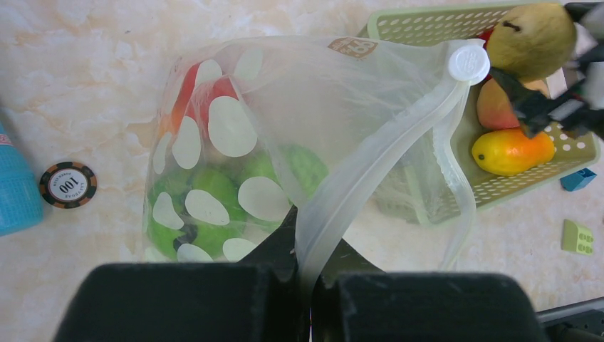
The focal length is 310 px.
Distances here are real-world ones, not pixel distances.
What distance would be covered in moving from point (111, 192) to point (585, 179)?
2.015 ft

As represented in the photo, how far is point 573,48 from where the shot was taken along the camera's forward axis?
27.2 cm

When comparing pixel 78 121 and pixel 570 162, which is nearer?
pixel 78 121

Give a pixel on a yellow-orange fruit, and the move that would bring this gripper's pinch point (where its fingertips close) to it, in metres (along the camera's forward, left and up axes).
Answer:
(511, 151), offset (0.221, -0.249, 0.043)

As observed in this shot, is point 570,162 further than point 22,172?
Yes

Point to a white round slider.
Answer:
(468, 64)

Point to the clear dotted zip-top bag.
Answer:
(285,107)

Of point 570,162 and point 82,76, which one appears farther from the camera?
point 570,162

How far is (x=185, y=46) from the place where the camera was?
30.1 cm

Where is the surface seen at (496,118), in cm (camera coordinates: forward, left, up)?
(38.2, -23.8, 6.6)

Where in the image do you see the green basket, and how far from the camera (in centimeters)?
[427, 25], 33.5 centimeters

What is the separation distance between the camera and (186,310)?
0.031 meters

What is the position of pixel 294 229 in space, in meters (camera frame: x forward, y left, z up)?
(0.107, 0.004, -0.020)

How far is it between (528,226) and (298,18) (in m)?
0.430

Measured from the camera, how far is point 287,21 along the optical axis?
1.118ft

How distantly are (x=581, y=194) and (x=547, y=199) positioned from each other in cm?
8.3

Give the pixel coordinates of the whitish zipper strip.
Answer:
(384, 157)

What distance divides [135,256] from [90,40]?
19.7 cm

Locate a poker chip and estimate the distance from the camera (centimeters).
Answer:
[68, 185], 25.7 centimeters

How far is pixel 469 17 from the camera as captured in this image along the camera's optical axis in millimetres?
348

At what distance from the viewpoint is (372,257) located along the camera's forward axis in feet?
1.159

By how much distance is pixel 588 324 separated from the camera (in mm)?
456

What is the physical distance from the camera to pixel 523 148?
37.3 centimetres
